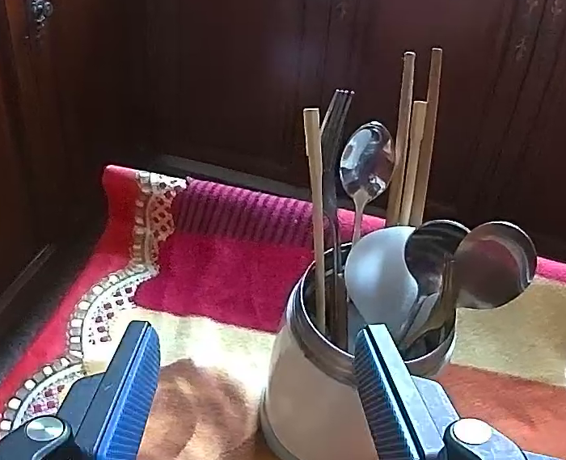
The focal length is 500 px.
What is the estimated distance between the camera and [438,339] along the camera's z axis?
0.238m

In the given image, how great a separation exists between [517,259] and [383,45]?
0.848 m

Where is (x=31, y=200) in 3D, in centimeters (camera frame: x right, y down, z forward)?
(-46.7, -5.5, 84.3)

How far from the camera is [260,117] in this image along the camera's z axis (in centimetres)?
115.1

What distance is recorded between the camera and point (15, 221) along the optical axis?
2.673 feet

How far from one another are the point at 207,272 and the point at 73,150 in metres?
0.683

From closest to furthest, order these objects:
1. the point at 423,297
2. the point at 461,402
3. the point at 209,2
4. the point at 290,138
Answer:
the point at 423,297
the point at 461,402
the point at 209,2
the point at 290,138

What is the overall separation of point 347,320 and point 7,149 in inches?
28.07

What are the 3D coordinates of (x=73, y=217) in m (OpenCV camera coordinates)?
(-0.447, -0.027, 1.005)

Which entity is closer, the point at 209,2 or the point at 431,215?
the point at 209,2

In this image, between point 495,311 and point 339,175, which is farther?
point 495,311

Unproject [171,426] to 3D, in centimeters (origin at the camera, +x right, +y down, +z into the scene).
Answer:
(-7.3, 13.2, 31.0)

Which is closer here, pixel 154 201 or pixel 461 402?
pixel 461 402

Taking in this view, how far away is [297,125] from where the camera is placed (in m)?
1.131

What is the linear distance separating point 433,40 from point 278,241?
2.323ft

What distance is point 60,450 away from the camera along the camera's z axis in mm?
75

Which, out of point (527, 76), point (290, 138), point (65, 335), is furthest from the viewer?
point (290, 138)

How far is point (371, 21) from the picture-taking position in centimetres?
92.1

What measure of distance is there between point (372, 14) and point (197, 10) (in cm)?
38.3

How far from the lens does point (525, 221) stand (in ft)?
3.572

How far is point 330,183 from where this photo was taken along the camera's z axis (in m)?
0.254

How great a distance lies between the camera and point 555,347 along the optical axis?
0.349 m

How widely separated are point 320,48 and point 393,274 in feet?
2.767
